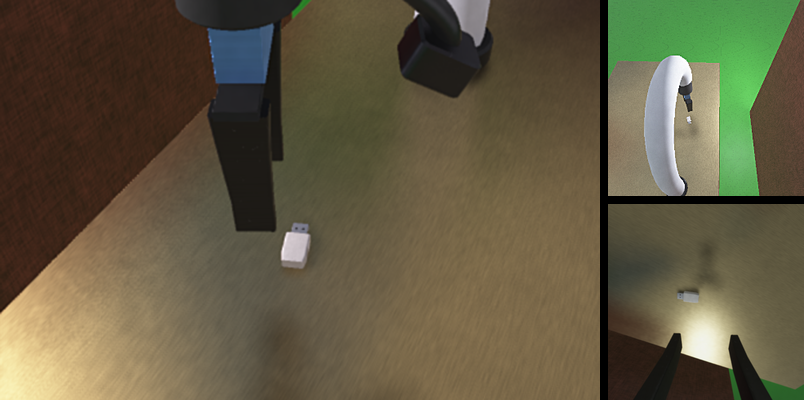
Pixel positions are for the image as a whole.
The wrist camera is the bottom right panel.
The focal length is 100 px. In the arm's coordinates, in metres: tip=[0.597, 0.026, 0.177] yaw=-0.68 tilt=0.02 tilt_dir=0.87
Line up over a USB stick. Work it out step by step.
USB stick: pixel (688, 296)
Spot straight below the gripper: (706, 304)
Gap right in the image ≈ -0.033 m
Gap up in the image ≈ 0.020 m
Image right, in the arm's axes = (cos(yaw), sin(yaw)) = (cos(-0.68), sin(-0.68)) = (0.778, -0.629)
Image up, in the arm's axes = (-sin(yaw), cos(yaw)) = (0.629, 0.778)
Move = gap right × image right + gap up × image up = -0.033 × (0.778, -0.629) + 0.020 × (0.629, 0.778) = (-0.013, 0.036) m
Target = tip + move = (0.597, 0.026) + (-0.013, 0.036) = (0.584, 0.062) m
Length of the move = √((-0.013)² + 0.036²) = 0.038 m
Lined up to begin with (within 0.02 m)? 0.038 ≥ 0.02, so no
